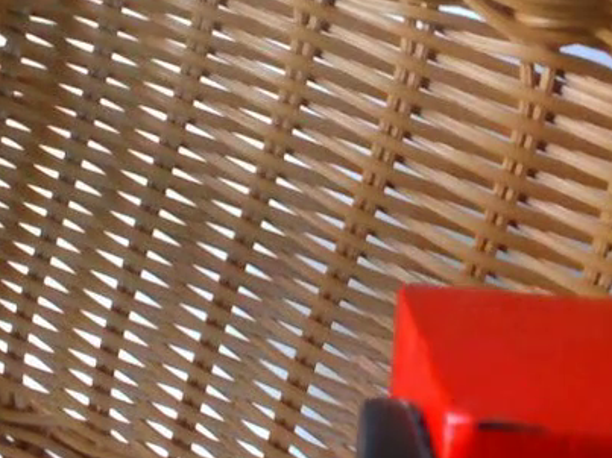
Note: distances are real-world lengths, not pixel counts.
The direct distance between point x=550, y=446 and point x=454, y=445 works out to one centimetre.
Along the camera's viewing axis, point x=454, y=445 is ten centimetres out.
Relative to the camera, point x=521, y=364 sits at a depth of twelve centimetres.
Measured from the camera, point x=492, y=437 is ten centimetres away.
